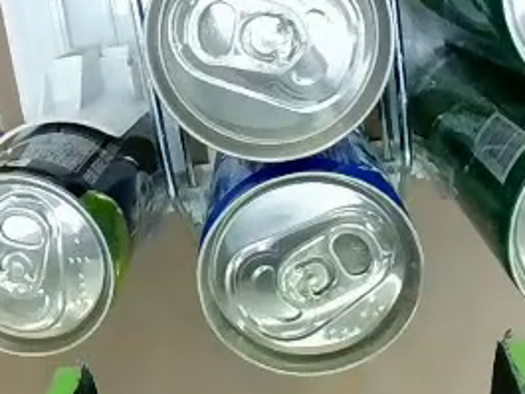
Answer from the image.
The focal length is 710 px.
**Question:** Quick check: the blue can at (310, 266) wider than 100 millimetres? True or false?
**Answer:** False

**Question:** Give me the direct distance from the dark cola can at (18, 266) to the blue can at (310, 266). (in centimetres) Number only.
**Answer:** 7.6

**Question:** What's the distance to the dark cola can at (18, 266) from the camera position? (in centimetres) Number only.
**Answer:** 17.9

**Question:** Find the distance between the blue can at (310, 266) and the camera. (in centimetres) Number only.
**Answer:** 16.1

